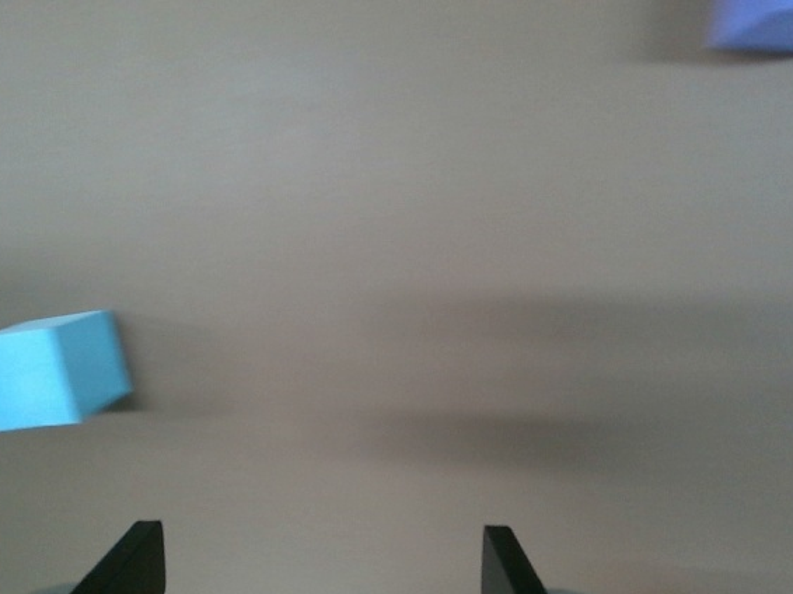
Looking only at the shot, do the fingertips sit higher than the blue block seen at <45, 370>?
no
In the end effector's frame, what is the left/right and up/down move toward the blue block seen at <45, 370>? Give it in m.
left by 0.180 meters / up by 0.021 meters
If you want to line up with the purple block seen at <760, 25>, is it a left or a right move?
right
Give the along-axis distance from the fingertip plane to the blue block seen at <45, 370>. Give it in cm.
approx. 16.7 centimeters
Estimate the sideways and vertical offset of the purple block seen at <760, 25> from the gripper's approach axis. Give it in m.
right by 0.203 meters / up by 0.198 meters
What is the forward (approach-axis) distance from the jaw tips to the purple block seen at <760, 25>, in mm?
approx. 118 millimeters
